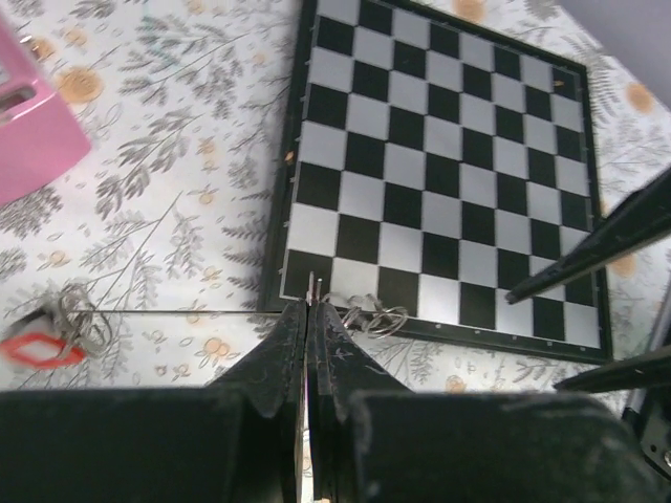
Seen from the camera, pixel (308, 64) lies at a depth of 373 mm.
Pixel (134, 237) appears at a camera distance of 310 mm.
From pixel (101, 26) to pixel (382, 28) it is 235 mm.
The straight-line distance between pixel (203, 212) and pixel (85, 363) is 129 mm.
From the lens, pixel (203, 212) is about 331 mm away.
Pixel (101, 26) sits 342 mm from the camera.
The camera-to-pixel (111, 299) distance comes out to 295 mm.
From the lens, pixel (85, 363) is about 279 mm away.
